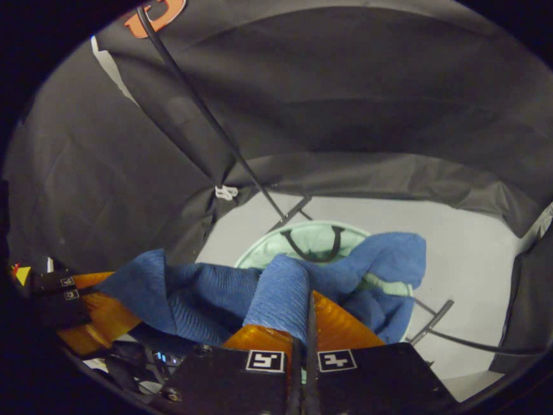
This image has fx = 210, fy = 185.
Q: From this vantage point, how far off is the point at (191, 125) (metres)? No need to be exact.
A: About 0.70 metres.
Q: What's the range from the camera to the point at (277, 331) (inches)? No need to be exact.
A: About 3 inches.
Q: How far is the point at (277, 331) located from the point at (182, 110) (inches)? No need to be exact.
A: About 31 inches.
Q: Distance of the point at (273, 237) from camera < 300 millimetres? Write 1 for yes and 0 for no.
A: 0
